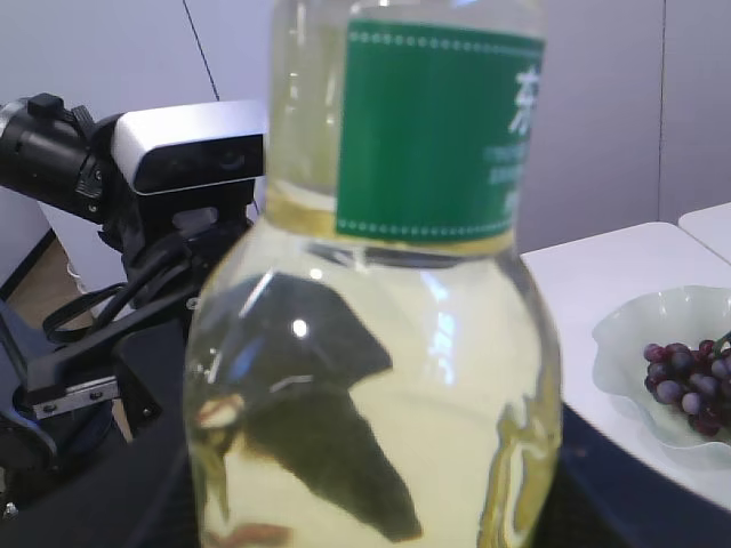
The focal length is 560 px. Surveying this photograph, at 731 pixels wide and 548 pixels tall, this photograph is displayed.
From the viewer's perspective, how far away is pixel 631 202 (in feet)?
4.07

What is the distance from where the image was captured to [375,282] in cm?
7.4

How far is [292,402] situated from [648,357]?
0.54m

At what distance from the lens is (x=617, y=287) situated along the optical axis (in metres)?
0.70

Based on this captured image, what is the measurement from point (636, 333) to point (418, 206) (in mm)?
574

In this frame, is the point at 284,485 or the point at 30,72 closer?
the point at 284,485

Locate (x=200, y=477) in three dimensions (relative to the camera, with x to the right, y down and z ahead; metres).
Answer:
(-0.023, 0.031, 0.078)

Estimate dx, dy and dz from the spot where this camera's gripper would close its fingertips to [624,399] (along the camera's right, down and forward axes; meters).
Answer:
(0.222, 0.100, 0.365)

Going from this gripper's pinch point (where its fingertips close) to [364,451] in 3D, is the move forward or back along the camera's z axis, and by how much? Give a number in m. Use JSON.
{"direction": "back", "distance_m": 0.048}

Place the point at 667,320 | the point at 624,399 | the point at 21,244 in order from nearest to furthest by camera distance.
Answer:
the point at 624,399
the point at 667,320
the point at 21,244

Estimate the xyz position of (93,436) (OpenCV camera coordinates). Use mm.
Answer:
(-225, 150, 462)

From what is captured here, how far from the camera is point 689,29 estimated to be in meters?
1.09

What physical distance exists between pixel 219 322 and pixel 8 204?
291.1cm

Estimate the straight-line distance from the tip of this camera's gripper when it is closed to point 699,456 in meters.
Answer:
0.44

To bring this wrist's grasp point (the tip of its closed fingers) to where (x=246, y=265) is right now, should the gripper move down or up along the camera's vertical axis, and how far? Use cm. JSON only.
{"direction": "up", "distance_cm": 2.4}

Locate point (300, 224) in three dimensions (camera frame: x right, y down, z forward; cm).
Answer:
(-0.9, -0.4, 7.9)

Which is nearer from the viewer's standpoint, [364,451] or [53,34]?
[364,451]

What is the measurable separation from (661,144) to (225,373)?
130.9 centimetres

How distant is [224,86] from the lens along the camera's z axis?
103.8 cm

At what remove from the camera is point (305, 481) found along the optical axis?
0.07 metres

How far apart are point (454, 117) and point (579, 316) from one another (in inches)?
25.76

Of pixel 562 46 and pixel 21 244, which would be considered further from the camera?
pixel 21 244

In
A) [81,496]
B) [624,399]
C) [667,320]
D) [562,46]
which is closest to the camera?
[81,496]

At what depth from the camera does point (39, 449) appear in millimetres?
414

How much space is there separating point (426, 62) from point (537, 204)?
1.20m

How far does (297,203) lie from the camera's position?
7.9 centimetres

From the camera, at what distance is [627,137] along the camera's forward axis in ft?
3.84
